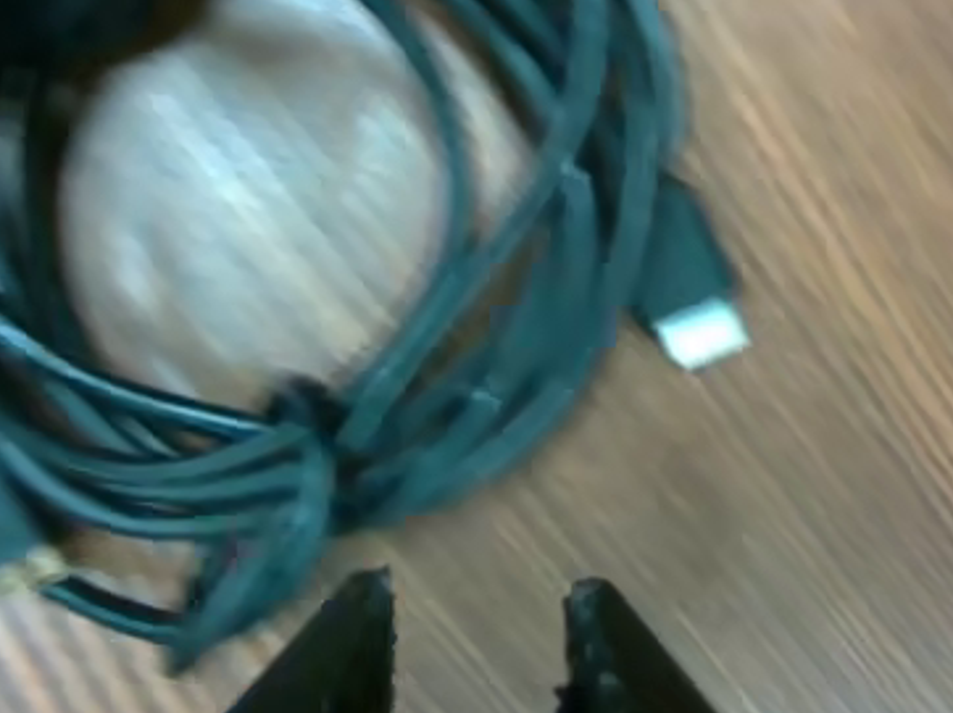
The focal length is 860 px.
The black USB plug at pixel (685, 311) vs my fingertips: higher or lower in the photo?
higher
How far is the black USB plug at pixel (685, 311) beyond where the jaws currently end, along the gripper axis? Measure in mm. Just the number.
77
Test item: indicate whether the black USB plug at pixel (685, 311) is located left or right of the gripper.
right
